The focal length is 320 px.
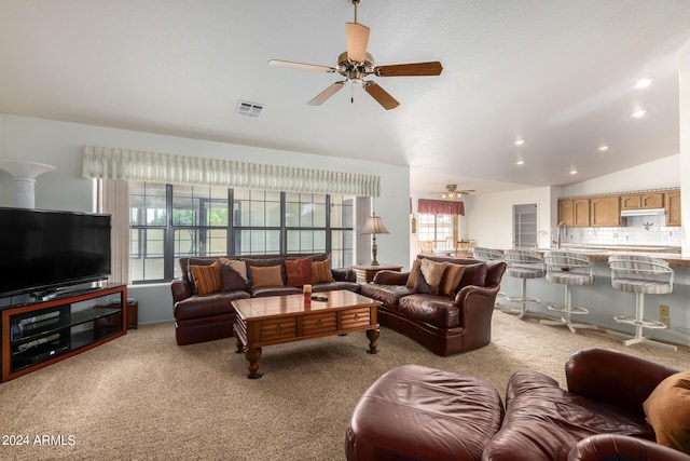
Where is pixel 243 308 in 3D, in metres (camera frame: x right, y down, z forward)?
(-0.93, 0.71, 2.96)

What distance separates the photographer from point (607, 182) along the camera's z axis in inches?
295

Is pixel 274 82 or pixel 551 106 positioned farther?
pixel 551 106

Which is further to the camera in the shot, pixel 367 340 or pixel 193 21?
pixel 367 340

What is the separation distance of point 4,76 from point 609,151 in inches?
336

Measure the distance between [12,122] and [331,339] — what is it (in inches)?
174

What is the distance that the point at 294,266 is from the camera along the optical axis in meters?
4.50

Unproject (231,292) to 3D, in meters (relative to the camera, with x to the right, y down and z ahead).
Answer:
(-1.38, 0.74, 3.91)

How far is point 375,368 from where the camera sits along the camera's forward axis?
2803 mm

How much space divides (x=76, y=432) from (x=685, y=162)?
5.73 metres

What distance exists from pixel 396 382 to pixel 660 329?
3.71 m

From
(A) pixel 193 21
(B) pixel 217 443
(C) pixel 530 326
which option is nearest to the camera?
(B) pixel 217 443

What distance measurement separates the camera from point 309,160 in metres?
5.56

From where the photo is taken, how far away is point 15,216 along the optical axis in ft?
9.66

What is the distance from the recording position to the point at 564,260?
4004mm

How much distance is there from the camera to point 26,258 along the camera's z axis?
9.81ft

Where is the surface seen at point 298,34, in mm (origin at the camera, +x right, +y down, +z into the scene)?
(-390, -1632, 2686)

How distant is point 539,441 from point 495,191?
31.1 ft

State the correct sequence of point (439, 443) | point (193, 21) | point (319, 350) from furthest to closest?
point (319, 350)
point (193, 21)
point (439, 443)

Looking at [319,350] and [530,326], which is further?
[530,326]

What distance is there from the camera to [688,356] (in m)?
3.07

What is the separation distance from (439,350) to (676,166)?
698 centimetres

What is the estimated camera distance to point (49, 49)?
8.95ft
